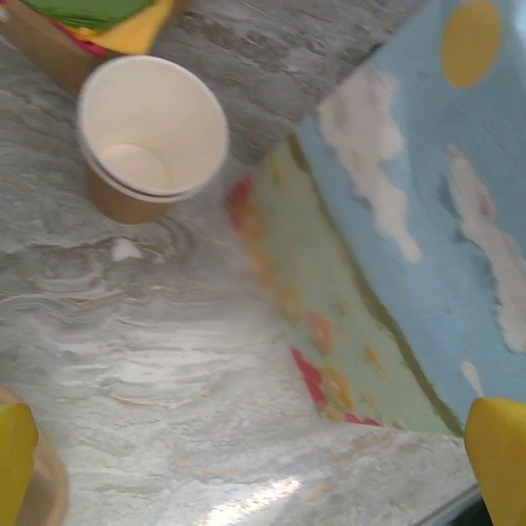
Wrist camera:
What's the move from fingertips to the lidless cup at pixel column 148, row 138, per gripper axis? Left by 76 millimeters, then up by 17 millimeters, then forward by 266 millimeters.
